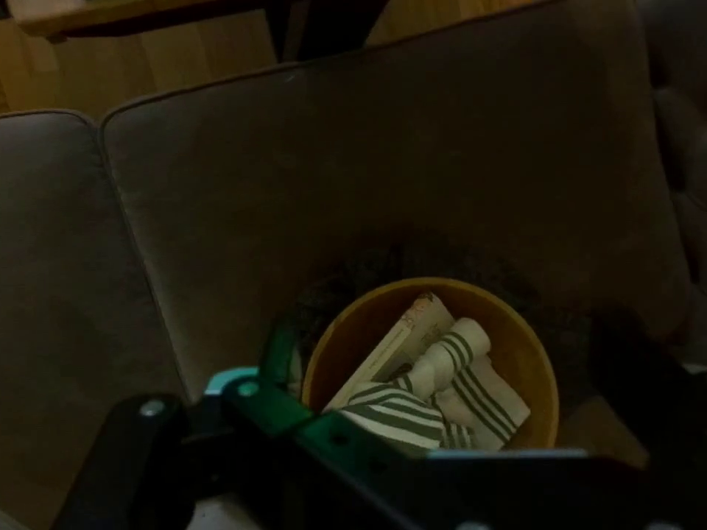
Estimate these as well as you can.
Which is the closer of the two, the spot at (195, 138) or the spot at (31, 55)? Tell me briefly.
The spot at (195, 138) is nearer the lens.

camera to the spot at (430, 280) distance pls
In cm, please. Tell me briefly.
The camera is 60.2 cm from the spot at (430, 280).

From this vantage point, how far off is the spot at (612, 177) (cm)? Tell me briefly.
The spot at (612, 177) sits about 82.2 cm away.

